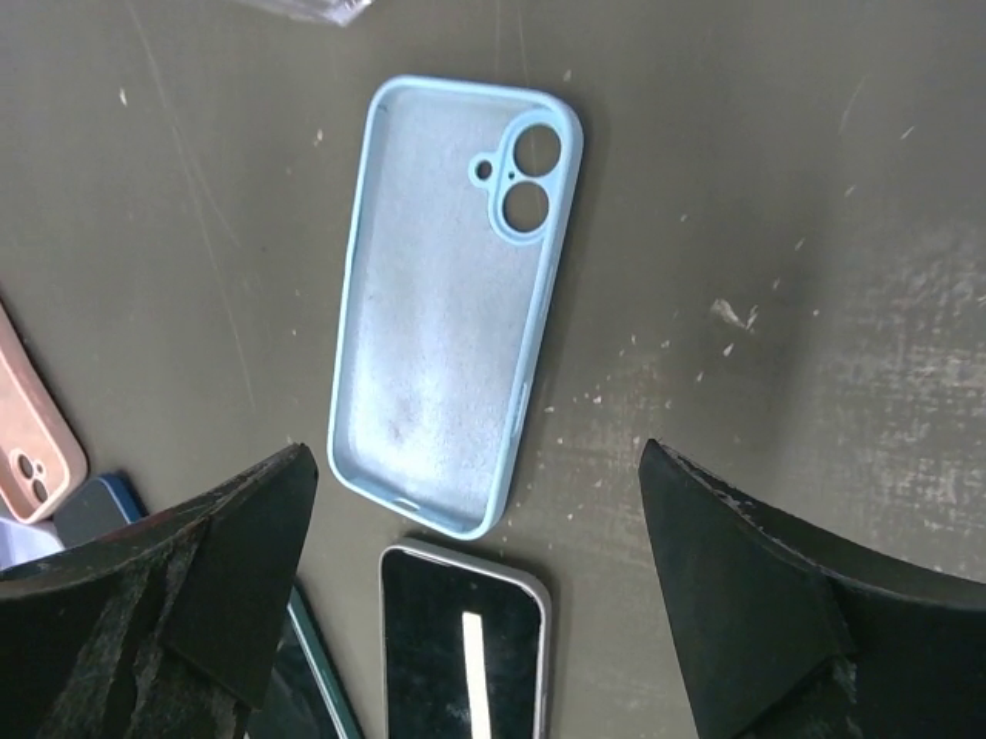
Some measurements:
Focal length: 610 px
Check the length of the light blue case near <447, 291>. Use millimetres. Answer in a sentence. Judging from the image, the light blue case near <447, 291> is about 154 mm long.
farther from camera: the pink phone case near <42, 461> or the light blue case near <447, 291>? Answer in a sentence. Comparing the pink phone case near <42, 461> with the light blue case near <447, 291>, the object at greater depth is the pink phone case.
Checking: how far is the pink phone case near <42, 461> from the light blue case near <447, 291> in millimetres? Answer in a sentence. The estimated distance from the light blue case near <447, 291> to the pink phone case near <42, 461> is 291 mm.
